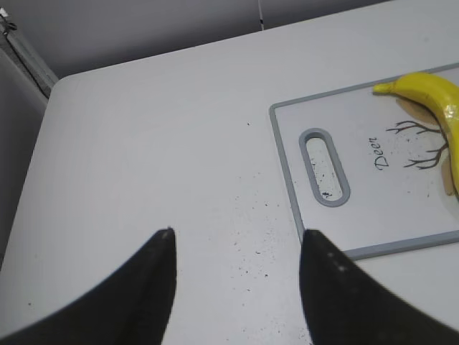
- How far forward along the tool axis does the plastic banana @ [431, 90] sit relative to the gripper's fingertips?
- 0.31 meters
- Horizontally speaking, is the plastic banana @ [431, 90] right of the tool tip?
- Yes
